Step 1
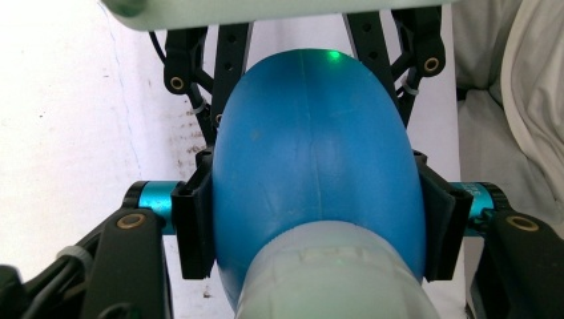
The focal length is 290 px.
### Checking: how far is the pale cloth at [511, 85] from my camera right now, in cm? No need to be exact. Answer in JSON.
{"value_cm": 34}

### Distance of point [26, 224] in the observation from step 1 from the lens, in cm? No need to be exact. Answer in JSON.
{"value_cm": 27}

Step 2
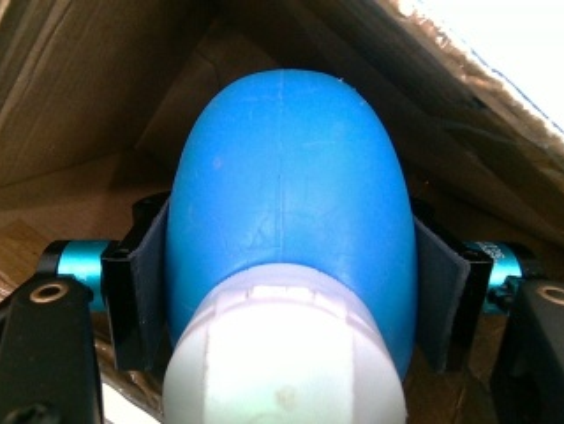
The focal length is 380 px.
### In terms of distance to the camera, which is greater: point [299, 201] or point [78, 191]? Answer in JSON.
{"value": "point [78, 191]"}

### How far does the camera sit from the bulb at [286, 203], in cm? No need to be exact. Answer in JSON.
{"value_cm": 8}

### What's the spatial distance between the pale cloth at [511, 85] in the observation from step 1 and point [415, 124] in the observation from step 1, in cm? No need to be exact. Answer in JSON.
{"value_cm": 17}

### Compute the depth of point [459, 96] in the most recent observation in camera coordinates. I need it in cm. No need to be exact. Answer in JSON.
{"value_cm": 8}

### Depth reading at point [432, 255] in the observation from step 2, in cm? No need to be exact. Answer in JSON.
{"value_cm": 9}

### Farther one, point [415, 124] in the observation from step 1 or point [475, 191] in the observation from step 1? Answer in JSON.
{"value": "point [415, 124] in the observation from step 1"}

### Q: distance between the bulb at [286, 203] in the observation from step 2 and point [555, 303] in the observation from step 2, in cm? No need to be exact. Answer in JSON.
{"value_cm": 5}

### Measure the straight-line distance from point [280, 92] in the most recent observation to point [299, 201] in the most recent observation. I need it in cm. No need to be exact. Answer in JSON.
{"value_cm": 3}

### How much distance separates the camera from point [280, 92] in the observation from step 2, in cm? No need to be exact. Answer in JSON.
{"value_cm": 9}

